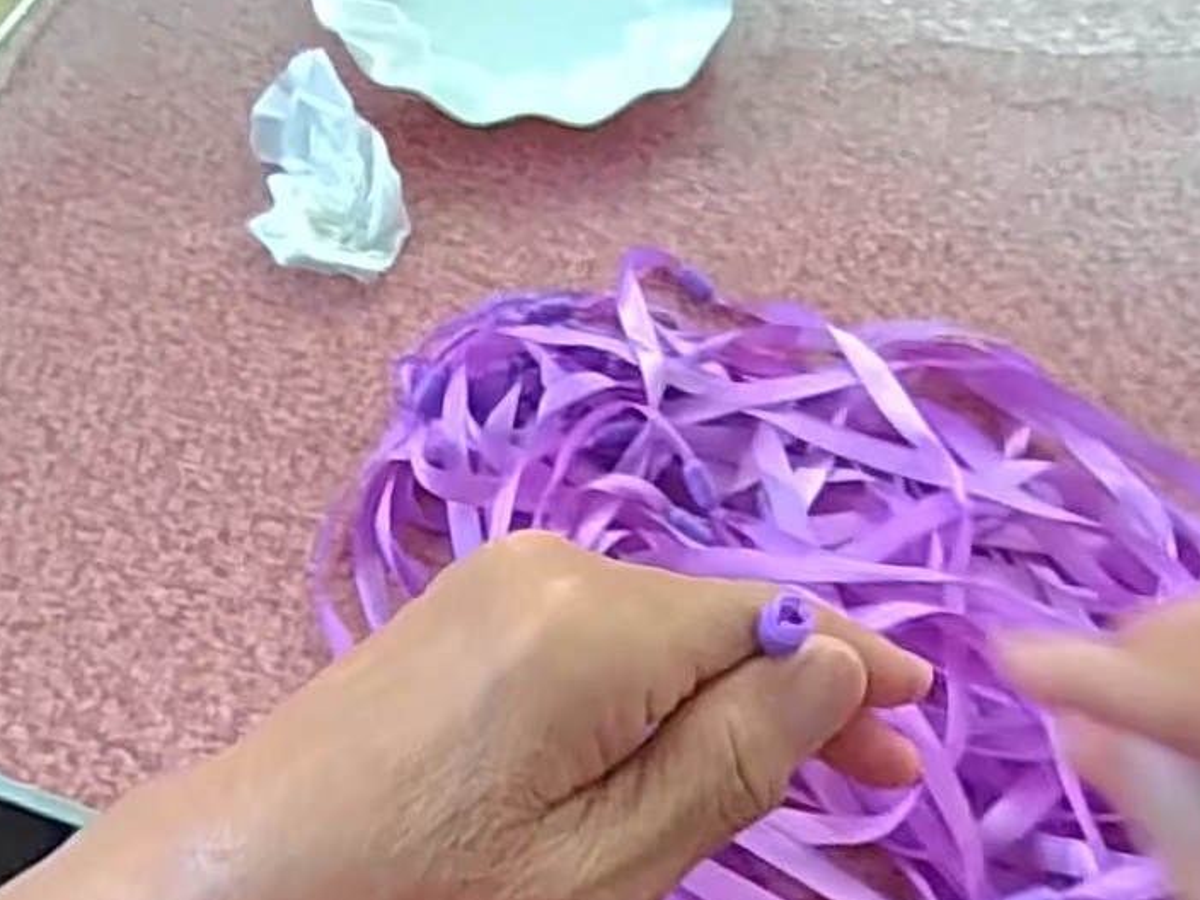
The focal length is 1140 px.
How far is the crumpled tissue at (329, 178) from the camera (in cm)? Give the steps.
Opposite edges: (321, 48), (321, 272)
True size ≈ 9.2 cm
Size in pixels = 272 - 48 = 224 px
Distance = focal length · true size / size in pixels = 1140 · 9.2 / 224 = 46.8 cm
